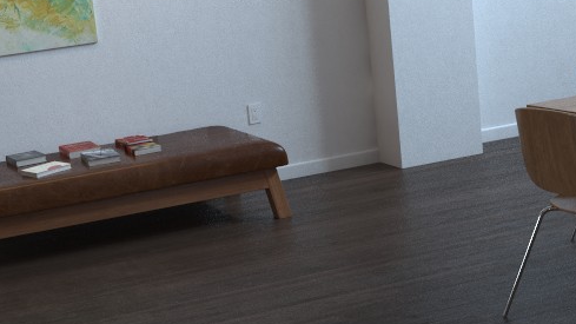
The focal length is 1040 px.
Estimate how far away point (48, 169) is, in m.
5.683
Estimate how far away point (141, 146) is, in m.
5.939
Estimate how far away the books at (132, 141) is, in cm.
623.0
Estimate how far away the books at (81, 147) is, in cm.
614.0
